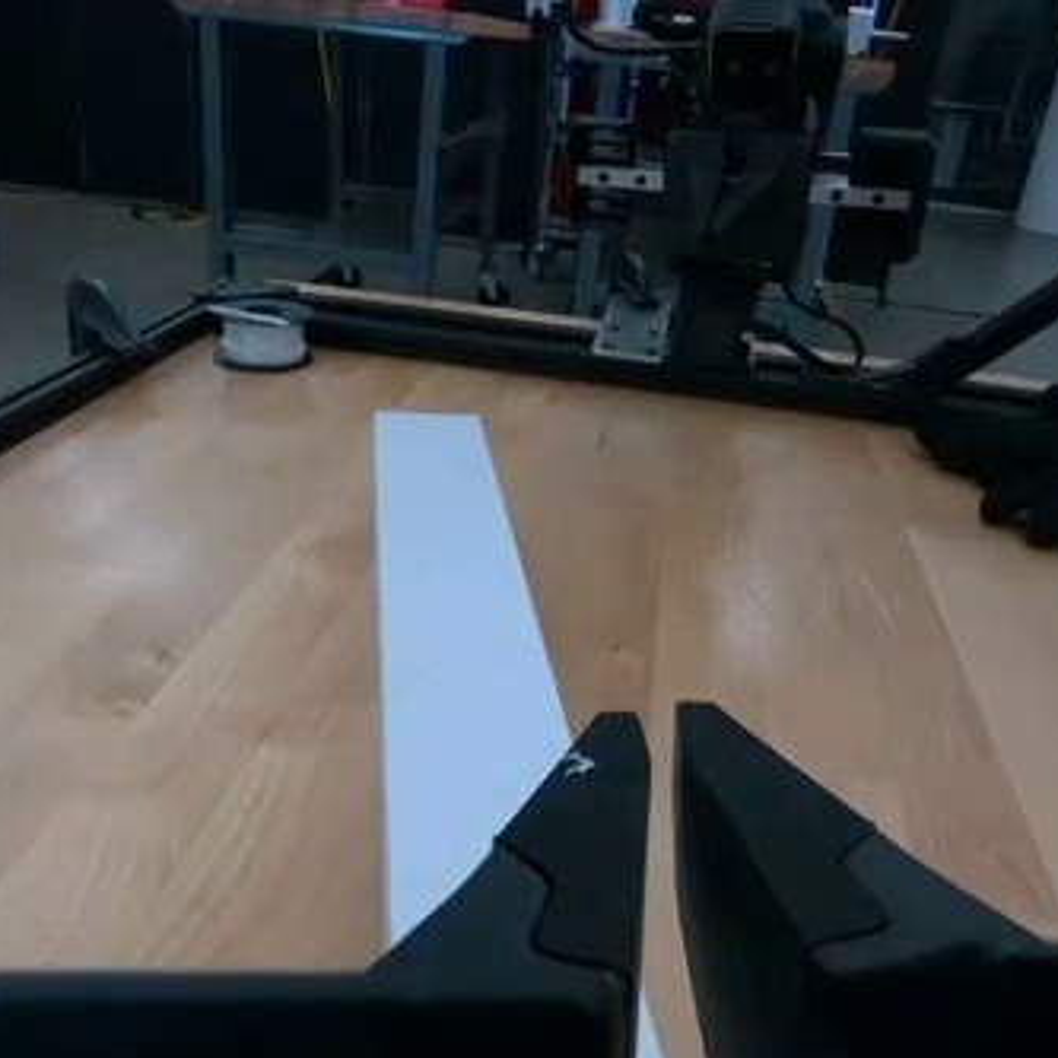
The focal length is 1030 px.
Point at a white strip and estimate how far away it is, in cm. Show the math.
Location: (474, 735)
Edges: (383, 678), (551, 674)
Apparent size = sqrt((551 - 383)^2 + (678 - 674)^2) = 168 px
Actual size ≈ 6.5 cm
Depth = focal length * actual size / apparent size = 1030 * 6.5 / 168 = 39.9 cm
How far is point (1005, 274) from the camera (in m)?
4.374
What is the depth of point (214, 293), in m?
0.776
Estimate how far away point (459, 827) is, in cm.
32.2
